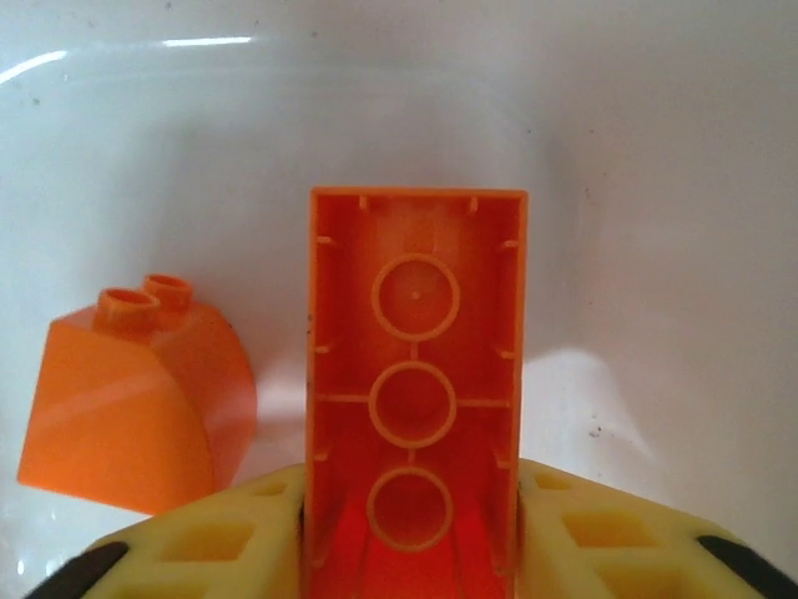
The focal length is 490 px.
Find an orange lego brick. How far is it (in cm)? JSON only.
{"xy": [419, 271], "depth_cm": 7.7}
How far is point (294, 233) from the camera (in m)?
0.102
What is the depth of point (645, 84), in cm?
10.3
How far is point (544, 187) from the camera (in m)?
0.099
